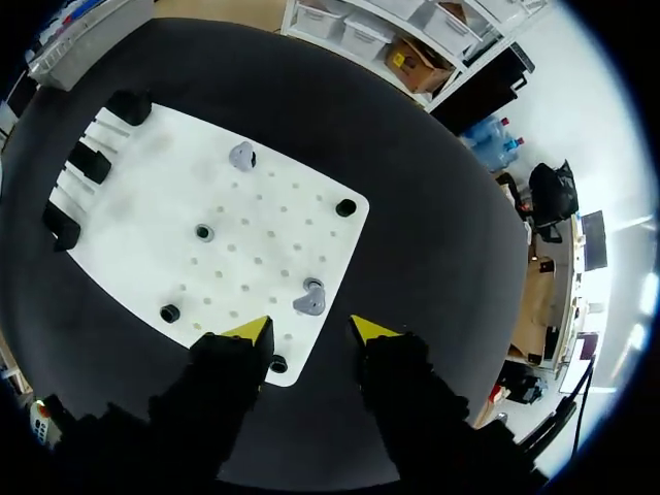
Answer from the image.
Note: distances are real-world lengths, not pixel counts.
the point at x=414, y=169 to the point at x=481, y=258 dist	14.4 centimetres
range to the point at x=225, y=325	12.9 centimetres
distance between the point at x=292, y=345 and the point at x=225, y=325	4.8 centimetres
